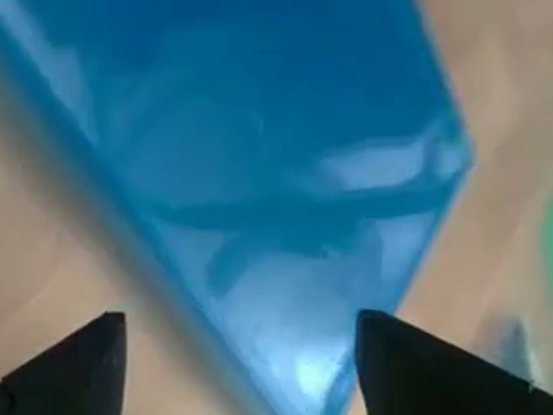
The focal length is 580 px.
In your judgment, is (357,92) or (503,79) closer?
(357,92)

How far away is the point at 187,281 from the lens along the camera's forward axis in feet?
0.477

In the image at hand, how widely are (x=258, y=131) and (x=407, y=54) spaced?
8.5cm

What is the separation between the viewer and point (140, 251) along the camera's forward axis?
5.29 inches

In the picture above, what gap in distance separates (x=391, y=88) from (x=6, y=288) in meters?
0.153

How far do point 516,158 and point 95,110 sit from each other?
0.239 m

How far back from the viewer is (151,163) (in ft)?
0.448

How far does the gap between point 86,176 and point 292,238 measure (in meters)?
0.072

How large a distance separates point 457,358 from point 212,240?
79 mm

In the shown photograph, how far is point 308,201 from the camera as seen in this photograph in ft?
0.597

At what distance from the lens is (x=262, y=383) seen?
0.166 metres

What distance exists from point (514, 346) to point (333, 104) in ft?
0.606

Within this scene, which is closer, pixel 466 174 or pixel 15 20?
pixel 15 20

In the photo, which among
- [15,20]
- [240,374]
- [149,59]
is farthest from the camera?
[240,374]

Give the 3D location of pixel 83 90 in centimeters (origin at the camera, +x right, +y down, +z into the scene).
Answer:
(-4.2, -2.6, 12.3)

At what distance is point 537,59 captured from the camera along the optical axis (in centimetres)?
32.7

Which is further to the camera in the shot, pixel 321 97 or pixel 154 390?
pixel 321 97

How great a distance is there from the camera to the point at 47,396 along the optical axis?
66 millimetres

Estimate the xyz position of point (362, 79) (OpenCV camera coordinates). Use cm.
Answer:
(2.7, -4.2, 20.3)

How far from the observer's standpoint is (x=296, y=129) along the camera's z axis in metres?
0.177

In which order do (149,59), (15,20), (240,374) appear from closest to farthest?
(15,20)
(149,59)
(240,374)

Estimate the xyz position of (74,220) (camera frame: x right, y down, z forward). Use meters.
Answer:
(-0.044, 0.003, 0.121)

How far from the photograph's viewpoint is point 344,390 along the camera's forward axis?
0.647ft
